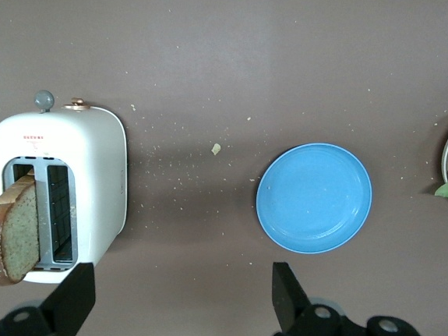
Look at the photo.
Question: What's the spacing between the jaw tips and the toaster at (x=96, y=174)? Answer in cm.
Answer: Approx. 25.2 cm.

